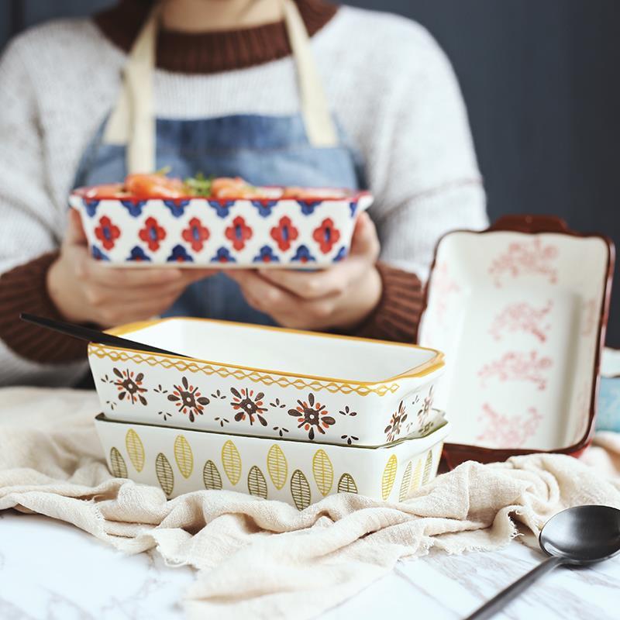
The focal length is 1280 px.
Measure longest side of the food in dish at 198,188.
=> 19.2 cm.
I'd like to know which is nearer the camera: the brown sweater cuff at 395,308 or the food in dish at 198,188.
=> The food in dish.
